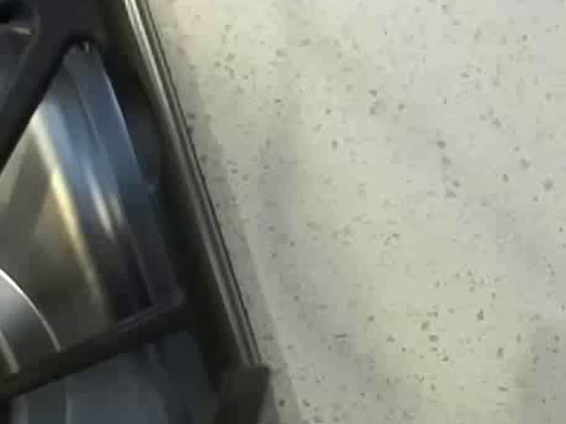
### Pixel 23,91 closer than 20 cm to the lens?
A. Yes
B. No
B. No

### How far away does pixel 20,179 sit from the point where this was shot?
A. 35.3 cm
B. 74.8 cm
A. 35.3 cm

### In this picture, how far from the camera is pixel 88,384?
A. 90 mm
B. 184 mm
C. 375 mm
C. 375 mm

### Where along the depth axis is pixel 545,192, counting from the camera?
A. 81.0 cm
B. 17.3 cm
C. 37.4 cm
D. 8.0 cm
C. 37.4 cm

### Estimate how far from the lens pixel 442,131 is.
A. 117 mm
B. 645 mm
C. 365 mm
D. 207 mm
C. 365 mm

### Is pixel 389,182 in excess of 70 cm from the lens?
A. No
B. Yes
A. No

